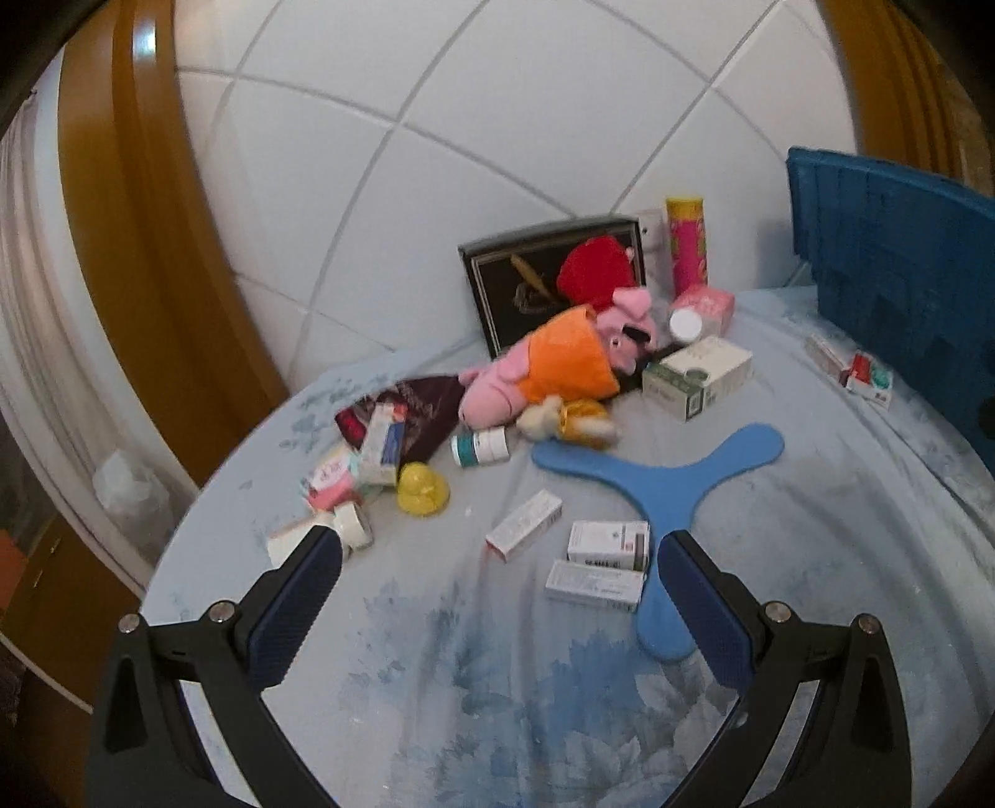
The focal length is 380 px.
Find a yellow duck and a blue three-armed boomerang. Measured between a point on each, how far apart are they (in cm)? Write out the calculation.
Yellow duck: at (423, 490), depth ≈ 35.4 cm
Blue three-armed boomerang: at (669, 490), depth ≈ 30.7 cm
Offset across the image ≈ 22.1 cm
Depth offset = 35.4 − 30.7 = 4.7 cm
Straight-line distance = √(offset across the image² + depth offset²) = √(22.1² + 4.7²) = 22.6 cm
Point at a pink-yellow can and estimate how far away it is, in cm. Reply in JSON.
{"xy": [687, 251], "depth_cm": 53.0}
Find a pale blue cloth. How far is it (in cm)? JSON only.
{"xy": [559, 714], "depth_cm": 19.1}
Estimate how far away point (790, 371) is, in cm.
39.8
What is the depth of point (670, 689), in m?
0.183
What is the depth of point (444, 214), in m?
0.614
